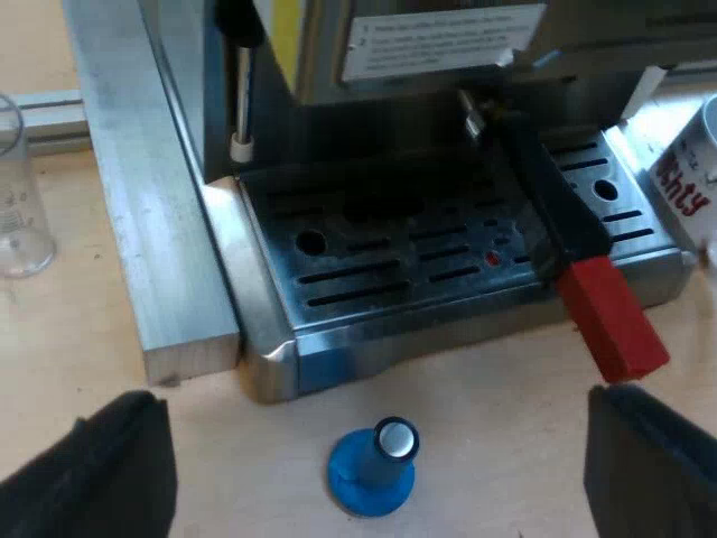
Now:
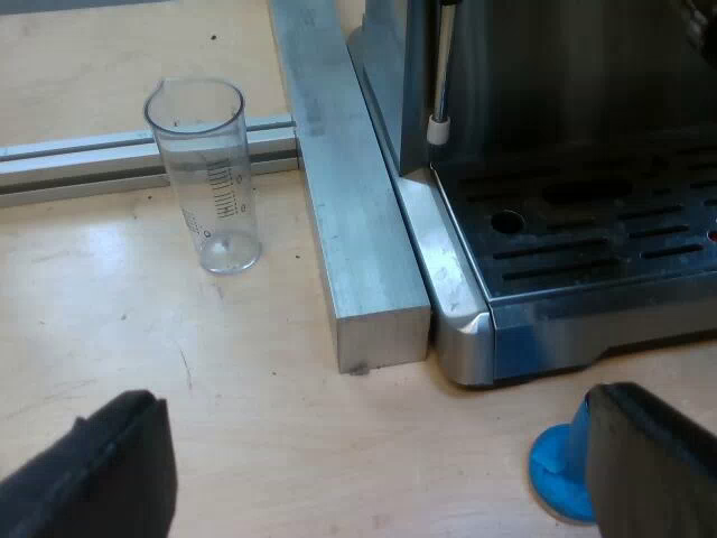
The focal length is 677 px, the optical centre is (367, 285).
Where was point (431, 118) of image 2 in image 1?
[234, 137]
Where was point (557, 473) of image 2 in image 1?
[350, 480]
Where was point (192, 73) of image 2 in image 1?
out of view
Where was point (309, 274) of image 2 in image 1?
[111, 277]
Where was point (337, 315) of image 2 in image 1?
[144, 345]
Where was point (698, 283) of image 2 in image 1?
[471, 302]
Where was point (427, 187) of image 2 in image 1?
[232, 199]
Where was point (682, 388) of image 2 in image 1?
[455, 382]
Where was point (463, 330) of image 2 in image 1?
[269, 356]
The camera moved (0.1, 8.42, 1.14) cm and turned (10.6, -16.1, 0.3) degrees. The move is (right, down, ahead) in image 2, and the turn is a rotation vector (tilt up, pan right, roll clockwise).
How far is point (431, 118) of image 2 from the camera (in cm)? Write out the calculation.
Match in image 1: (234, 137)
Lens distortion: small
Corrected for the turn = (234, 137) rotated by (-10.6, 16.1, -0.3) degrees = (427, 267)
Shift in y = 267 - 118 = 149 px
Pixels from centre = 267 - 285 = -18 px
Depth = (focal length · move down - pixels from centre · move ahead) / shift = (677 · 8.42 - (-18) · 1.14) / 149 = (5700.34 - (-20.52)) / 149 = 5720.86 / 149 = 38.4 cm
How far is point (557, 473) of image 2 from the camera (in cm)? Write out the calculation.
Match in image 1: (350, 480)
Lens distortion: small
Corrected for the turn = (350, 480) rotated by (-10.6, 16.1, -0.3) degrees = (552, 635)
Shift in y = 635 - 473 = 162 px
Pixels from centre = 635 - 285 = 350 px
Depth = (focal length · move down - pixels from centre · move ahead) / shift = (677 · 8.42 - 350 · 1.14) / 162 = (5700.34 - 399) / 162 = 5301.34 / 162 = 32.7 cm
